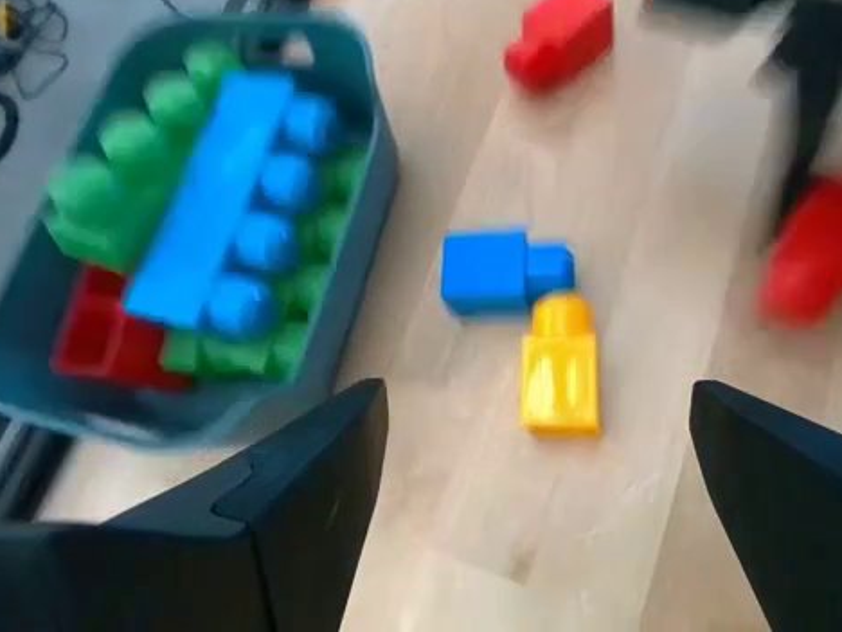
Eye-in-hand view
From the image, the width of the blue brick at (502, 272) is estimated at 3.7 cm.
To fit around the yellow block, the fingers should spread 3.0 cm.
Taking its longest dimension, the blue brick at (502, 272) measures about 5.8 cm.
